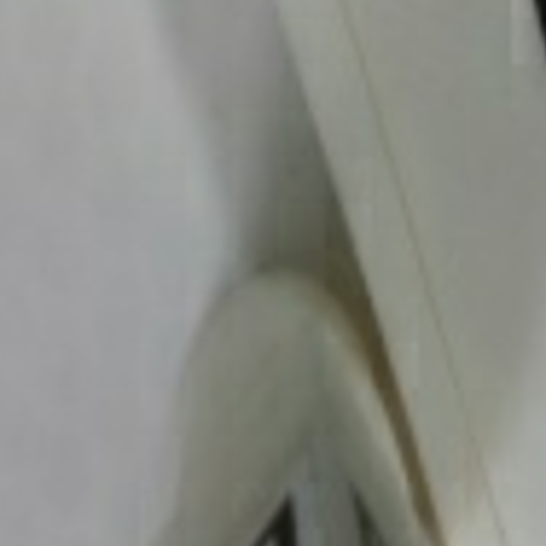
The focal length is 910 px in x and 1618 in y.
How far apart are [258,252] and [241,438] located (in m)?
0.03

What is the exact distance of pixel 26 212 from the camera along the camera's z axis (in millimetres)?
140

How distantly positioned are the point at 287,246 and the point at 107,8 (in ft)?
0.11

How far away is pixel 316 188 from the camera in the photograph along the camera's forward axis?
14.4 cm

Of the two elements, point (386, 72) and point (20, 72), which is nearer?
point (386, 72)

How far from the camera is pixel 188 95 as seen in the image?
0.14 m

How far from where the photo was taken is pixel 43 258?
0.464 feet

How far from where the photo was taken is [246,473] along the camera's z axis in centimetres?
10.9

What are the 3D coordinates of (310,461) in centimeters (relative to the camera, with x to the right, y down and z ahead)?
(0.4, 1.1, 9.8)

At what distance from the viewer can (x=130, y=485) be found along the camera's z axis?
0.15 m

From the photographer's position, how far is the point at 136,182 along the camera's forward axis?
141mm

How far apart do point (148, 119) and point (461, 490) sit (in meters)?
0.06

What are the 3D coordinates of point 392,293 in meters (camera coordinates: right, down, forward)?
(0.016, 0.001, 0.119)

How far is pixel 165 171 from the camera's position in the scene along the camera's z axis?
14.1cm

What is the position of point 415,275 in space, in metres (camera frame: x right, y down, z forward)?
(0.019, 0.000, 0.119)

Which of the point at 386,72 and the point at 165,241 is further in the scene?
the point at 165,241

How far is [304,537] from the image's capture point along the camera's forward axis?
8.8cm

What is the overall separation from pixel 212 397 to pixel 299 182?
2.4cm

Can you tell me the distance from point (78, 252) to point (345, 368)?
0.05 m
